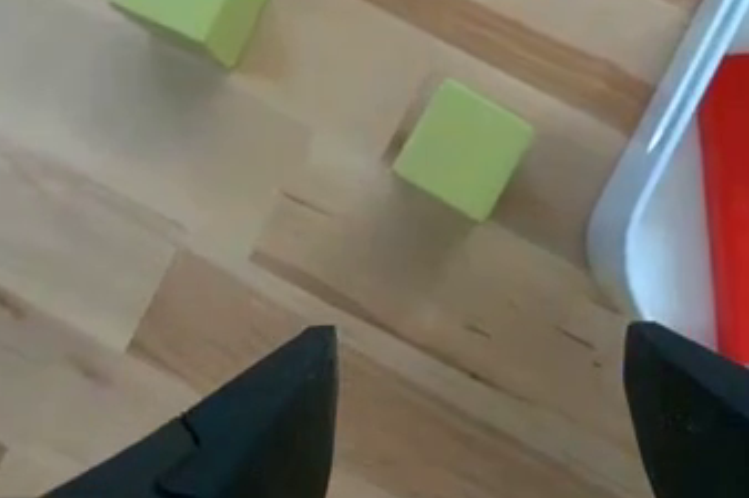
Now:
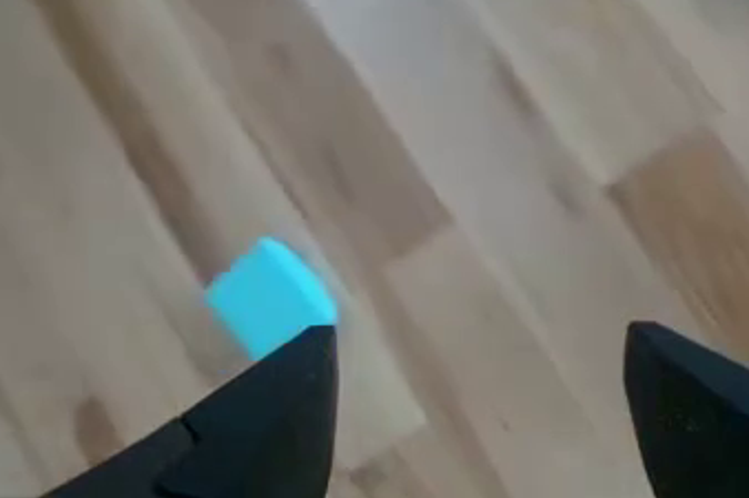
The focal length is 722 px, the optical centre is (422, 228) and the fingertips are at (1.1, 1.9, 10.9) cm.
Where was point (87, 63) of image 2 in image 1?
out of view
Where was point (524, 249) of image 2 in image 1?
[72, 432]
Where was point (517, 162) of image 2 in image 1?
[34, 363]
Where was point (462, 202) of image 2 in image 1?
[1, 424]
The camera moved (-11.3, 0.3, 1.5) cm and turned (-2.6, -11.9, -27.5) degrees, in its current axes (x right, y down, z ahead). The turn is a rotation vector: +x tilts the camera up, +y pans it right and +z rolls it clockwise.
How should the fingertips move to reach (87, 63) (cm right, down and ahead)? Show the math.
Same point in image 1: out of view, so can't triangulate
Depth by eye ≈ 27.5 cm
Right of the camera ≈ -12.9 cm
Down from the camera ≈ -6.4 cm
From the fingertips = (right, down, depth) − fingertips = (-12.9, -6.4, 27.5) − (1.1, 1.9, 10.9) = (-14.0, -8.3, 16.6) cm
If I closed now, would that point be between the fingertips? no
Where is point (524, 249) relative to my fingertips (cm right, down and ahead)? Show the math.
Same point in image 1: (72, 432)
Lens distortion: small
Without the rotation = (72, 432) rotated by (2.6, 11.9, 27.5) degrees = (198, 249)
Shift in x = 198 − 524 = -326 px
Pixels from centre = 198 − 422 = -224 px
Depth = (focal length × move right − pixels from centre × move ahead) / shift = (722 × (-11.3) − (-224) × 1.5) / (-326) = (-8158.6 − (-336)) / (-326) = -7822.6 / (-326) = 24.0 cm
Right of the camera = (x − centre x) × depth / focal length = (524 − 422) × 24.0 / 722 = 3.4 cm
Down from the camera = (y − centre y) × depth / focal length = (249 − 228) × 24.0 / 722 = 0.7 cm
From the fingertips = (right, down, depth) − fingertips = (3.4, 0.7, 24.0) − (1.1, 1.9, 10.9) = (2.3, -1.2, 13.1) cm
If I closed now, would that point be between the fingertips? no
